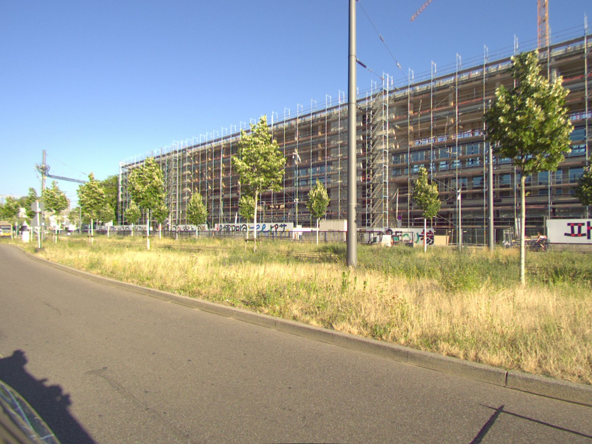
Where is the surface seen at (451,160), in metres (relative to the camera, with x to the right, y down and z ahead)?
(18.91, -7.25, 43.91)

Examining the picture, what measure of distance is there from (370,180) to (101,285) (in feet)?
144

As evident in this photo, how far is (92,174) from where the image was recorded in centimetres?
2962

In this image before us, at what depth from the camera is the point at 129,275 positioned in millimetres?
10481

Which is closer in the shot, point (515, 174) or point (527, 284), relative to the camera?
point (527, 284)

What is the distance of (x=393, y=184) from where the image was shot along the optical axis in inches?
2000

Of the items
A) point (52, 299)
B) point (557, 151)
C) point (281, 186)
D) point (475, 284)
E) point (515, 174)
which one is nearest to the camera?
point (475, 284)

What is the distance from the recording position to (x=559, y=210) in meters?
36.9

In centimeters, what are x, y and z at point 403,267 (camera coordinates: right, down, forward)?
(303, 124, 1026)

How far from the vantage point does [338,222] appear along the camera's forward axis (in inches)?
1946

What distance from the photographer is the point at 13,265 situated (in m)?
16.0

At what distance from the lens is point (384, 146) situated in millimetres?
51556

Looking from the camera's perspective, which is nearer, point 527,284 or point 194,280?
point 527,284

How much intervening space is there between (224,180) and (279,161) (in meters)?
62.7

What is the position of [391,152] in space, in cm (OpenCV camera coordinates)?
(1300, -909, 4957)

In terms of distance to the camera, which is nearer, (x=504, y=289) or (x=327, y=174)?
(x=504, y=289)

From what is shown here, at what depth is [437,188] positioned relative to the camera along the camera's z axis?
26059 millimetres

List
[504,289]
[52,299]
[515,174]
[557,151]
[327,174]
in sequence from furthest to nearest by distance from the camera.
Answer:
[327,174], [515,174], [557,151], [52,299], [504,289]

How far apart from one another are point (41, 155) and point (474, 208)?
48.3 metres

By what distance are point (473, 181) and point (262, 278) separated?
3943 centimetres

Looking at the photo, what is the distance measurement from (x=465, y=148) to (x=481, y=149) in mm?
1895

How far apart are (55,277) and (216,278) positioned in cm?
586

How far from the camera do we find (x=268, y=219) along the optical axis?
221 ft
